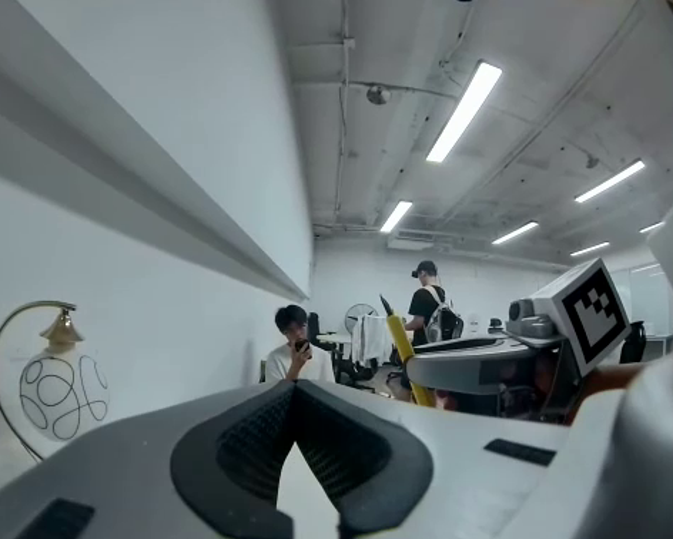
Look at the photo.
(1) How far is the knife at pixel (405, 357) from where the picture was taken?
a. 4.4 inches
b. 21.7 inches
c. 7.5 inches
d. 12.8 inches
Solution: c
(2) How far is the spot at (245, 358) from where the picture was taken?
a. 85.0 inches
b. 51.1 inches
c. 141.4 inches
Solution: b
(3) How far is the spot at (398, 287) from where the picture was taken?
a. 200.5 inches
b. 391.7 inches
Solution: a
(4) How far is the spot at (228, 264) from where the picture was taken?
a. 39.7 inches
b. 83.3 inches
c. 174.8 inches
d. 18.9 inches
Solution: a
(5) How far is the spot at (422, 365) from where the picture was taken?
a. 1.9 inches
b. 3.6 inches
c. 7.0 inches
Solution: c
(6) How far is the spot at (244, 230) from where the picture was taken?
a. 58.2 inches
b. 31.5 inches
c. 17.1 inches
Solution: b
